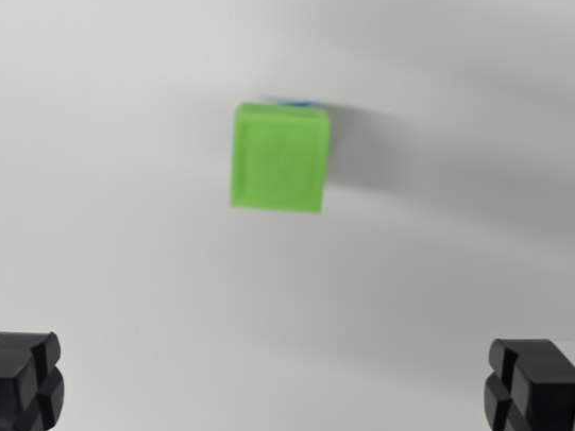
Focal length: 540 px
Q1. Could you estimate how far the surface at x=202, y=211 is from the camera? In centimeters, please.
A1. roughly 42.3 cm

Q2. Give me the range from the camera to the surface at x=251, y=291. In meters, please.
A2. roughly 0.443 m

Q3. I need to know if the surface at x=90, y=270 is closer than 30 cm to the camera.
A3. no

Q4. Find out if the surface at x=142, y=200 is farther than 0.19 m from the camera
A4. yes

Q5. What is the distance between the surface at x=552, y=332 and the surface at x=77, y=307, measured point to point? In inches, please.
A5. roughly 15.5 in

